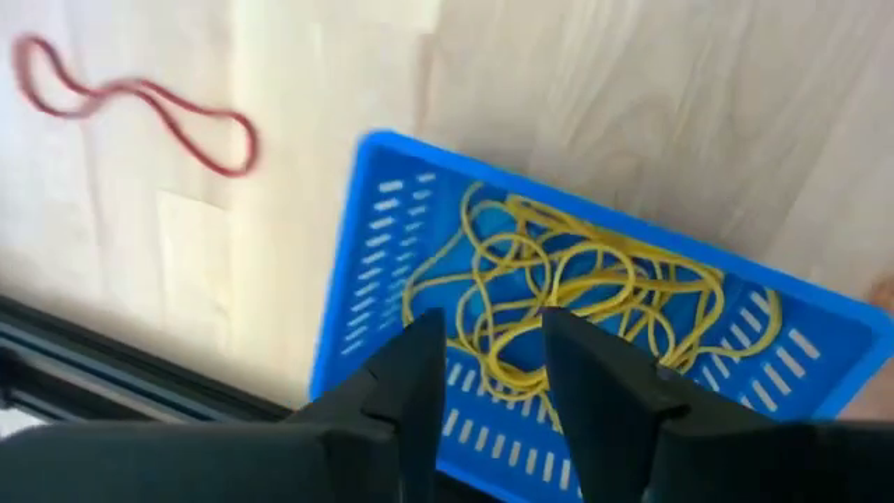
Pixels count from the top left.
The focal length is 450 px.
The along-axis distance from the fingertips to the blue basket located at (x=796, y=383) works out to 0.015 m.
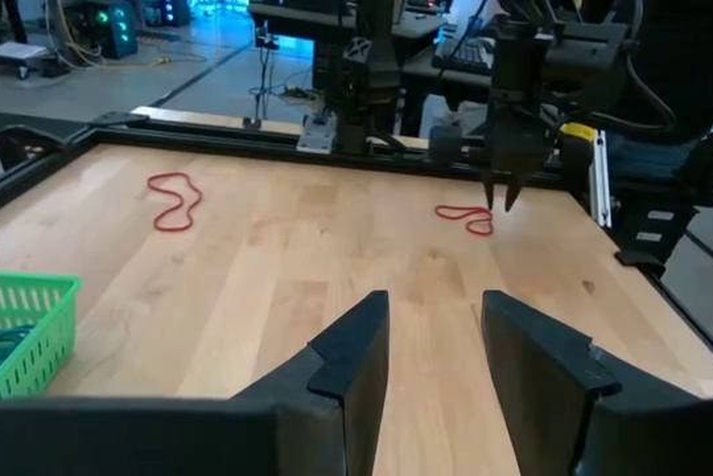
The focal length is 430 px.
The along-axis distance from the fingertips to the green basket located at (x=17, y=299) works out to 0.163 m.
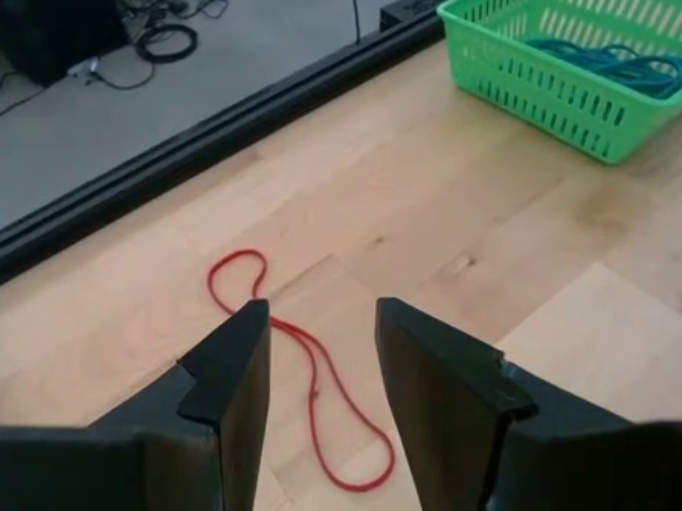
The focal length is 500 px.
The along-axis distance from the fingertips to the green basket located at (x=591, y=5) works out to 0.280 m.
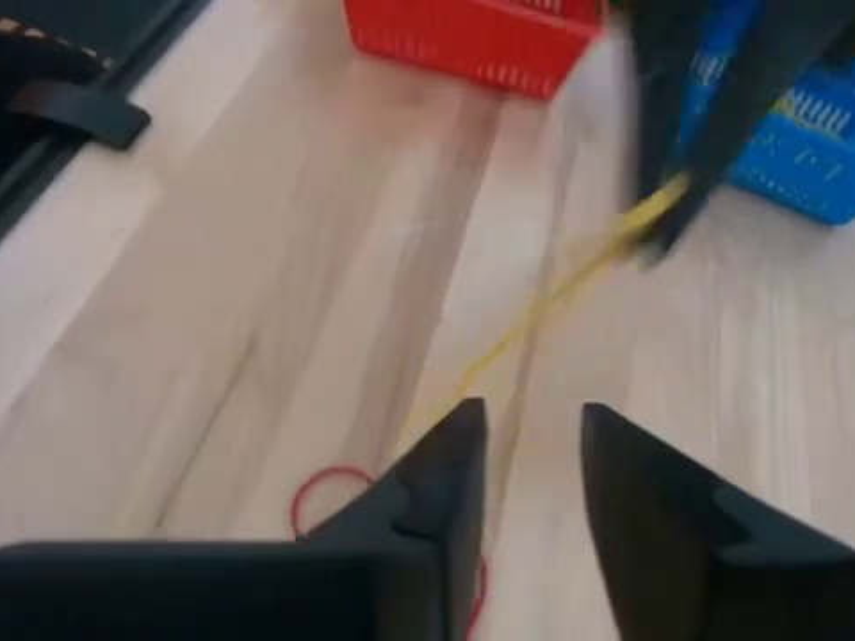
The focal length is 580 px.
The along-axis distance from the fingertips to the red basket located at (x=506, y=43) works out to 0.262 m.
